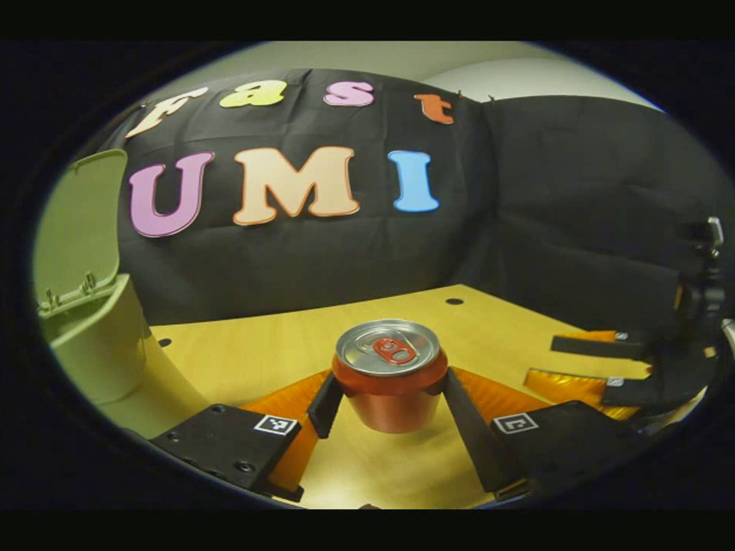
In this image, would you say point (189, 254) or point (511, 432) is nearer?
point (511, 432)

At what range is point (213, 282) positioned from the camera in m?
0.612

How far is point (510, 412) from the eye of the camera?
74 mm

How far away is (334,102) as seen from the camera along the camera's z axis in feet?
2.048

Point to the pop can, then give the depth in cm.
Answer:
[389,375], 11.2 cm

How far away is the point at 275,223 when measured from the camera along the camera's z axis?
2.111 feet

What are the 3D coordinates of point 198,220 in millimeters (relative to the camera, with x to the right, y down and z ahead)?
(-489, -178, 549)

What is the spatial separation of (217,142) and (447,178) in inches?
31.17

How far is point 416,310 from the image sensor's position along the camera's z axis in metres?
0.700

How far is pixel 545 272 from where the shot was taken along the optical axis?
643 mm

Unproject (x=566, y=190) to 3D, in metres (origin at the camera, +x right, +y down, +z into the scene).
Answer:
(0.632, -0.323, 0.530)

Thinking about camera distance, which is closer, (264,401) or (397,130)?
(264,401)

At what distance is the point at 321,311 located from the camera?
71.9 cm

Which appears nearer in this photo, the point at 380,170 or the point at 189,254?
the point at 189,254

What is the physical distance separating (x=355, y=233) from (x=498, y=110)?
2.629 feet

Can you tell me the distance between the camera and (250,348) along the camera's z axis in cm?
50.6

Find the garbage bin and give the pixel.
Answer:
(99, 349)

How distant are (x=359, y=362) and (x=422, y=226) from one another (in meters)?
0.728

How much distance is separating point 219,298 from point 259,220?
11.50 inches
